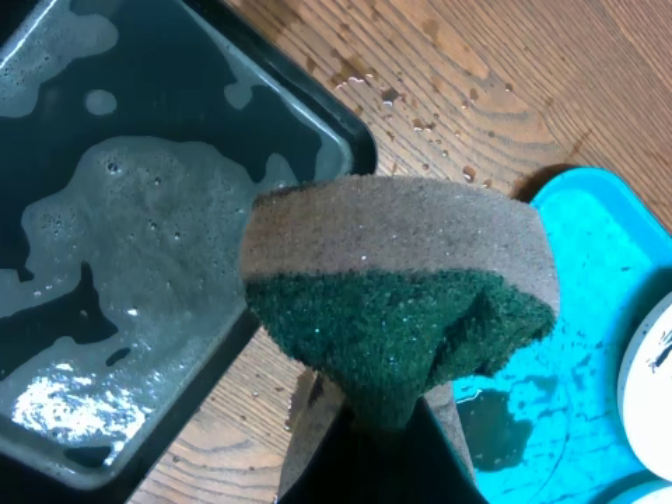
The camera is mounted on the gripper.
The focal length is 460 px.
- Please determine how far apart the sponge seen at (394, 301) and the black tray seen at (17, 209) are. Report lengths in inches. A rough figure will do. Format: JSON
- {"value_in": 10}
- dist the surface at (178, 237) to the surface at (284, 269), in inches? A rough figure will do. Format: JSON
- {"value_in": 8}
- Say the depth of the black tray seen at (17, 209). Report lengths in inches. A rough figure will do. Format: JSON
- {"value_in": 10}
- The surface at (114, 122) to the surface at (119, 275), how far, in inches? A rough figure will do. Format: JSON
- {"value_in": 3}
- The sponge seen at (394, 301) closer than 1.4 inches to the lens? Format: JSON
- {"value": false}
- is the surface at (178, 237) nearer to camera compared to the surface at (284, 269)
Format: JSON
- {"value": false}
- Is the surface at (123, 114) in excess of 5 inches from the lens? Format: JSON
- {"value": true}
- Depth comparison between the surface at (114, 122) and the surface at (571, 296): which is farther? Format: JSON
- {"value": "surface at (571, 296)"}
